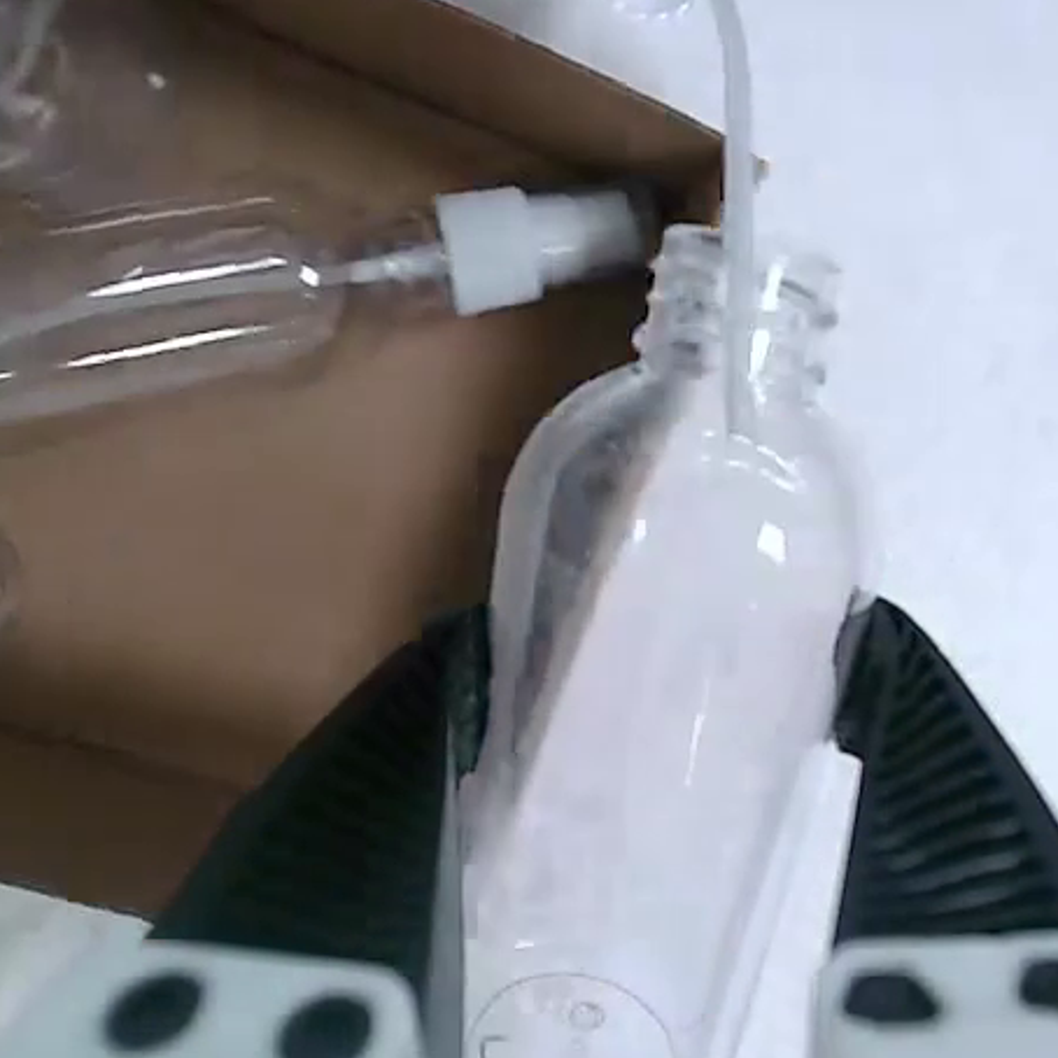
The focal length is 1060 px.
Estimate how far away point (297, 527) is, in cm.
23.2
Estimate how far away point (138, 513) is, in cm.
22.6
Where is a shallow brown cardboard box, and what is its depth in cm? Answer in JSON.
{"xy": [231, 551], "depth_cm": 23.0}
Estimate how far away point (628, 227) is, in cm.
22.6
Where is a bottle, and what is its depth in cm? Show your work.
Position in the image: (50, 343)
Edge pixels: (250, 199), (289, 362)
Apparent span = √((289 − 250)² + (362 − 199)²) = 168 px
Physical span ≈ 3.5 cm
Distance from the camera = focal length × physical span / apparent span = 1060 × 3.5 / 168 = 22.1 cm
